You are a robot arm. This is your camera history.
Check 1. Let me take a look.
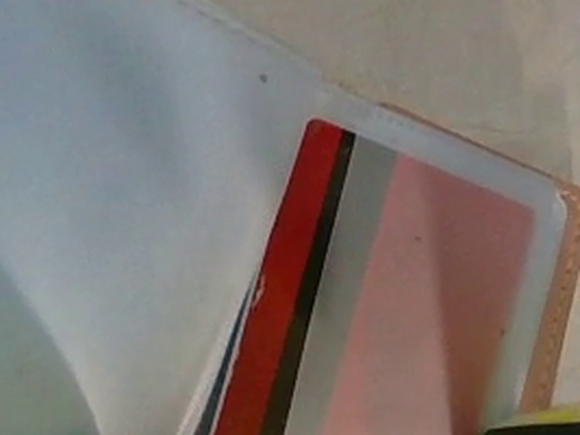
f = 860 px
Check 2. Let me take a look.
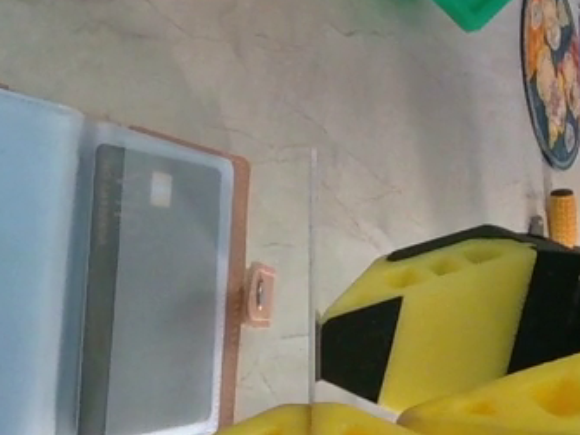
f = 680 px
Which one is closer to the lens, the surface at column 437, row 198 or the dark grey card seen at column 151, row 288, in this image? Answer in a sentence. The dark grey card seen at column 151, row 288 is closer to the camera.
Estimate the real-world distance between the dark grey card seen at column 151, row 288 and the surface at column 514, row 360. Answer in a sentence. That's roughly 109 mm.
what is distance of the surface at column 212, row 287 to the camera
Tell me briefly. Around 236 mm.
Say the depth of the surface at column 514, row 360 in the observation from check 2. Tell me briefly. Around 180 mm.
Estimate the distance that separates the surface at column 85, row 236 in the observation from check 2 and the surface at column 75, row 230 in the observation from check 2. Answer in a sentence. That's roughly 4 mm.
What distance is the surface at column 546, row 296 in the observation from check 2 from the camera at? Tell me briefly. Depth: 179 mm.
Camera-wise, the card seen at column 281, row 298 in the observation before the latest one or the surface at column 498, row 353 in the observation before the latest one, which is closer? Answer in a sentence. The card seen at column 281, row 298 in the observation before the latest one is nearer the lens.
